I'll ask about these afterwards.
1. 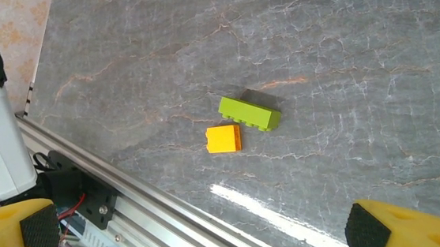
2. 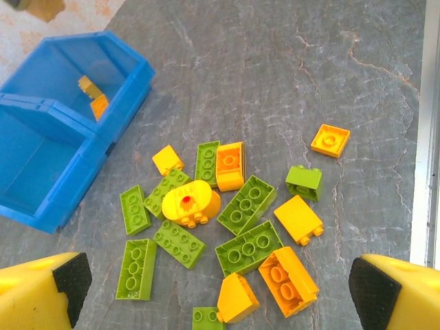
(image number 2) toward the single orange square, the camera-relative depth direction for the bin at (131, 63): closer
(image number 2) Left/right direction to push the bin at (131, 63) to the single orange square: right.
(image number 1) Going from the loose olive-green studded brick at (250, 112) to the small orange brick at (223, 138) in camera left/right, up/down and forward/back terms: 26 mm left, 32 mm down and 32 mm forward.
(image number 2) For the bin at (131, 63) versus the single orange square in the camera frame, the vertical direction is up.
